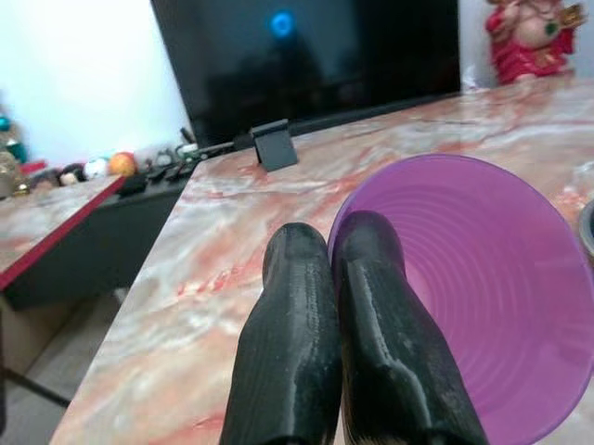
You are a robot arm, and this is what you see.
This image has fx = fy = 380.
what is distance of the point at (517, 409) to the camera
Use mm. 100 mm
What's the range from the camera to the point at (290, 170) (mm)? 666 mm
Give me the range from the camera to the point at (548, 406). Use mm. 94 mm
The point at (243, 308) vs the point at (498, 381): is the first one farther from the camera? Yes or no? yes
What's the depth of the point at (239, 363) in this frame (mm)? 63 mm
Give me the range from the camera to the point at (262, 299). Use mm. 72 mm
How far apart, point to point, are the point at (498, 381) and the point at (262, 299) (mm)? 87 mm
